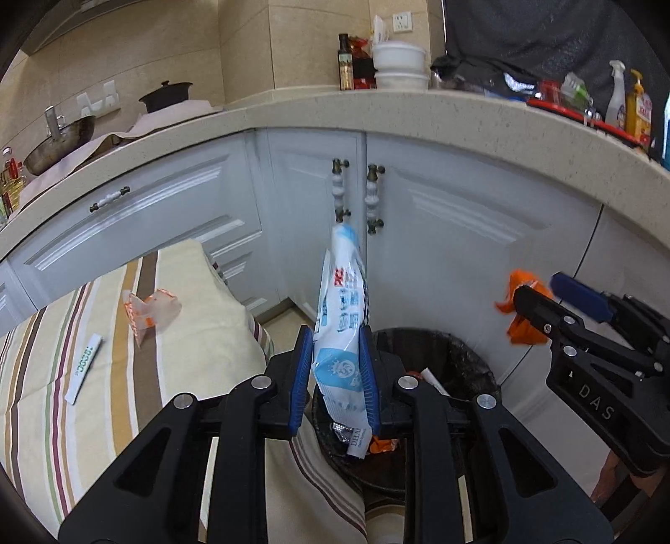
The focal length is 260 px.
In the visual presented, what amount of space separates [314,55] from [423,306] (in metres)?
0.84

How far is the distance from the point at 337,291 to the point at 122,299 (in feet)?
0.99

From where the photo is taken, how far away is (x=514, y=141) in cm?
17.9

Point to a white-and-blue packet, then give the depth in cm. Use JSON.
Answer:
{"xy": [341, 317], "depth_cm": 12.6}

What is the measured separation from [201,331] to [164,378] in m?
0.06

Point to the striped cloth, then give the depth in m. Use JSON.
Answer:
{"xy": [188, 334], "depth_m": 0.204}

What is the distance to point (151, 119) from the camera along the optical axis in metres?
0.51

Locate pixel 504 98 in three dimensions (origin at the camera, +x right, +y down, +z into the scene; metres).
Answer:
(0.491, -0.503, 0.505)

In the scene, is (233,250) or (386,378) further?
(233,250)

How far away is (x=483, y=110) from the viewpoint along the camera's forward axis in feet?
0.61

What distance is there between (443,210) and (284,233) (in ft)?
1.69

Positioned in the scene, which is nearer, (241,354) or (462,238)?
(241,354)

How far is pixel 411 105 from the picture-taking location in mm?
245

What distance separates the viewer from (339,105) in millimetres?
326

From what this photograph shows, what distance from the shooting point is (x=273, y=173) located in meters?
0.63

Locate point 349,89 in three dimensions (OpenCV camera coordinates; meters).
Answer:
(0.041, -0.576, 0.678)

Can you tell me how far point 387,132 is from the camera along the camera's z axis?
29.3cm

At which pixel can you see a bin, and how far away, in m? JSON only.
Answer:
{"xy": [468, 356], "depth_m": 0.350}

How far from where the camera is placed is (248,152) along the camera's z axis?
0.62 metres

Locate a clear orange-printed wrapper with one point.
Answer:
(151, 312)

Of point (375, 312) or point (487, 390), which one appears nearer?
point (487, 390)
